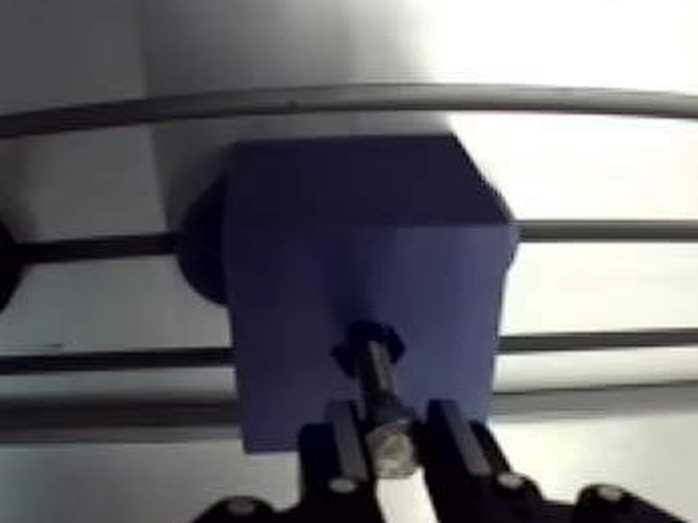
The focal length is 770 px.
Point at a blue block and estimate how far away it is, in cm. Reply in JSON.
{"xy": [372, 235], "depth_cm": 19.0}
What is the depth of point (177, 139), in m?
0.249
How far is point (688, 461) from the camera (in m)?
0.315
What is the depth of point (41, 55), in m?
0.230
